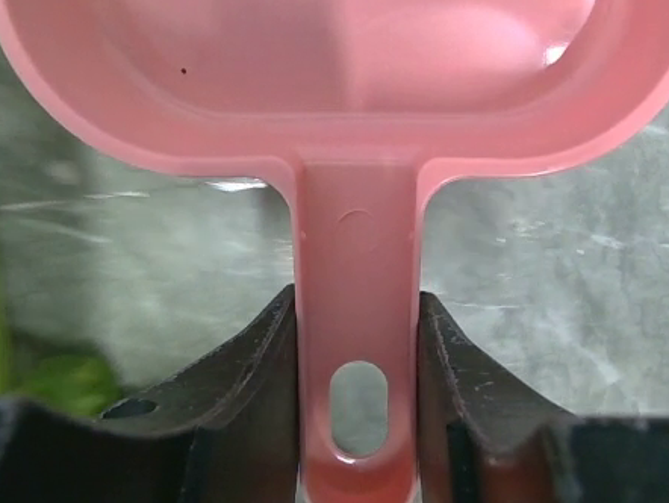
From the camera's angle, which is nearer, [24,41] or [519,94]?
[24,41]

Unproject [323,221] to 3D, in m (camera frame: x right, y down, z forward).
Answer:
(-0.002, -0.006, 0.123)

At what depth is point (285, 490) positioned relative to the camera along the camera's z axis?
105 mm

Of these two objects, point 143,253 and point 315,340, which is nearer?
point 315,340

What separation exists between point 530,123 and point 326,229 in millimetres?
54

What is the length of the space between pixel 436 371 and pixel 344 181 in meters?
0.046

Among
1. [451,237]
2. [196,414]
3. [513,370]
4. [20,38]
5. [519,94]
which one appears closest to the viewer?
[196,414]

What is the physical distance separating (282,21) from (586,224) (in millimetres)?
107

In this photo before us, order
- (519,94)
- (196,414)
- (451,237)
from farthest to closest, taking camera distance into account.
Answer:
(451,237) > (519,94) > (196,414)

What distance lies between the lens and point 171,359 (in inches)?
7.86

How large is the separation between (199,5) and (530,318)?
0.136 meters

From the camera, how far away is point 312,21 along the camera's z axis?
0.151m

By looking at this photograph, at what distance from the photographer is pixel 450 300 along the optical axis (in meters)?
0.189

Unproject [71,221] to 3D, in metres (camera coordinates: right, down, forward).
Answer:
(-0.076, -0.009, 0.180)

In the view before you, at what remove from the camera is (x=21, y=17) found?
115mm

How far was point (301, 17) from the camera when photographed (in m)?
0.151

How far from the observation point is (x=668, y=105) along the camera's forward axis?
16.1cm

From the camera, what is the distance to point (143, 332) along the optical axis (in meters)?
0.196

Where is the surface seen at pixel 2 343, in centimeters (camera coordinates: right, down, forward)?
(-9.5, 2.6, 17.9)

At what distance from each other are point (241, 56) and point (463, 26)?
5.7 centimetres

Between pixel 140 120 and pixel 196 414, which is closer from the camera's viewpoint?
pixel 196 414

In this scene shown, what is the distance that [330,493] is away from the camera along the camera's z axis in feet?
0.445
